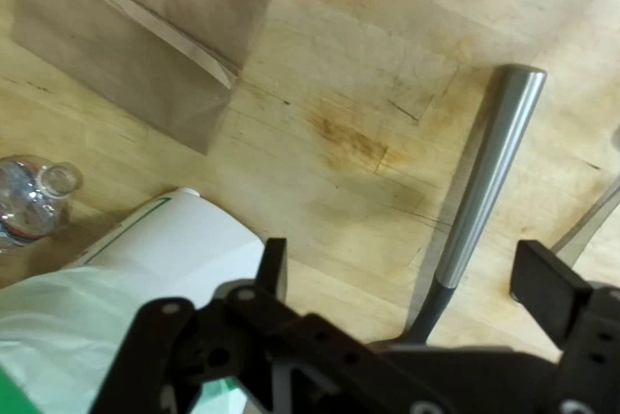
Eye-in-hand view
The physical width of the silver handle at pixel (482, 190) comes out to 2.0 cm.
At its longest, the silver handle at pixel (482, 190) measures roughly 16.0 cm.
